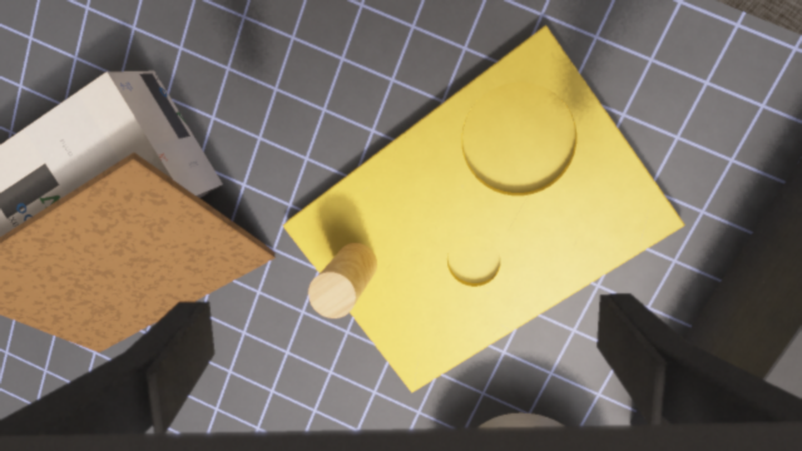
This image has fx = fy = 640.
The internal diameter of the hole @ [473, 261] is 2cm.
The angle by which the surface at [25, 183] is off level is 0°.
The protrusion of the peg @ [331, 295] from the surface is 4cm.
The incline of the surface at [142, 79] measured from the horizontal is 90°.
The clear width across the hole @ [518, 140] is 4cm.
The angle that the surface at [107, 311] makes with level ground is 43°.
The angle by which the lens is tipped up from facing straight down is 17°.
